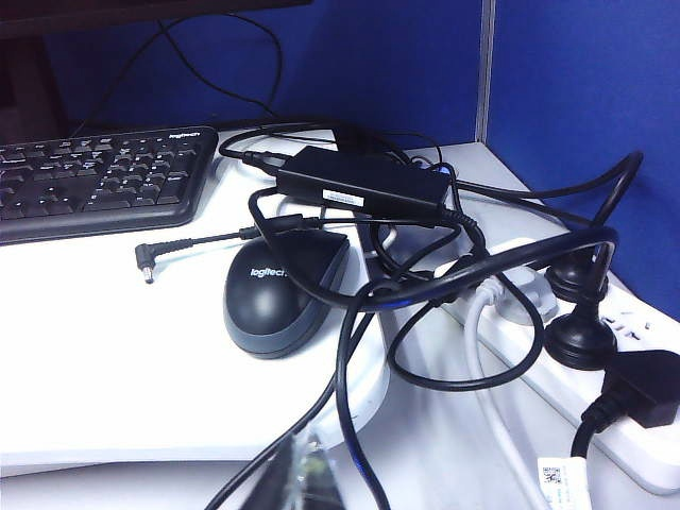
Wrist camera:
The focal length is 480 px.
> Which way must you shift to be aligned with the power adapter @ column 361, row 181: left or right?
Right
> Distance of the black mouse @ column 282, row 290 from the gripper fingertips?
0.148 m
> I need to line up with the white power strip @ column 595, row 394. How far sideways?
Right 0.129 m
> Report the distance the white power strip @ column 595, row 394 lies ahead of the fingertips along the gripper's heading.
0.108 m
